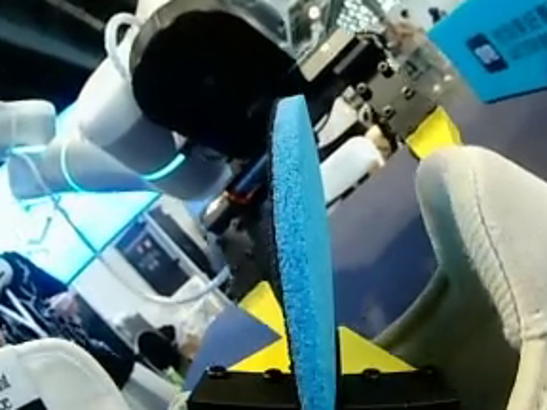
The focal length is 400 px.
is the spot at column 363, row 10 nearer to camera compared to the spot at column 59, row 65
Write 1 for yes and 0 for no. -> 0
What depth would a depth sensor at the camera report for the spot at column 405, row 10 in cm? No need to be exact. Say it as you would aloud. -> six hundred thirty-five centimetres
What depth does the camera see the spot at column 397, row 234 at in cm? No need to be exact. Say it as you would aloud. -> forty-two centimetres
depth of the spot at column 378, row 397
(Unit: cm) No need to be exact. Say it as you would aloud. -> eight centimetres
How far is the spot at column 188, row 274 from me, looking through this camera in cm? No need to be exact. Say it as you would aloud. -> four hundred fifty-eight centimetres
